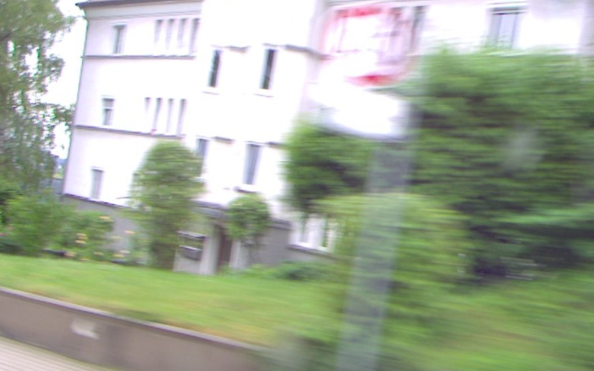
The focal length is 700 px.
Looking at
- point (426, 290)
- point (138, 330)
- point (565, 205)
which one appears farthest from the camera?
point (565, 205)

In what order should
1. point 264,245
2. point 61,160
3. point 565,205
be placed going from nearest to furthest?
point 565,205 < point 264,245 < point 61,160

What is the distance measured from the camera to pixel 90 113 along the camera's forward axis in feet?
110

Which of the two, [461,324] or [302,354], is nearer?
[302,354]

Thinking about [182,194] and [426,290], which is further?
[182,194]

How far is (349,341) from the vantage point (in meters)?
5.96

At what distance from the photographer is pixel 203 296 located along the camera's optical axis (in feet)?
28.7

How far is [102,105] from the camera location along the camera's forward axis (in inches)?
1297

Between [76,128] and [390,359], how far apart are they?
30675 mm

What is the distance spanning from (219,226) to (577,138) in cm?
1611

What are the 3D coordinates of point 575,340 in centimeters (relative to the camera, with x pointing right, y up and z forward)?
(244, -130, 582)

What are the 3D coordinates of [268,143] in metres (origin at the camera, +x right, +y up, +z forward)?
(-0.79, 1.21, 23.05)

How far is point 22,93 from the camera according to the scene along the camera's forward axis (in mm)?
33705

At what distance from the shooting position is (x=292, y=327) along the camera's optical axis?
627cm

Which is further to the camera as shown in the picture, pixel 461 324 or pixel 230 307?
pixel 230 307

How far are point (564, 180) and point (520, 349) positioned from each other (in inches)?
142

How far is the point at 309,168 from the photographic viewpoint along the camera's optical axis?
1176cm

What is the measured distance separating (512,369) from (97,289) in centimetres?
569

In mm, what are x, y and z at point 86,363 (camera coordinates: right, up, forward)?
(-2162, -1816, 7810)

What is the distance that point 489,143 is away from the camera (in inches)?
319

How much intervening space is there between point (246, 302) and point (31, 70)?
30.3 m

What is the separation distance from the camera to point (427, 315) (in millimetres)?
6218

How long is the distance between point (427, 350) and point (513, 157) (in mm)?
3263
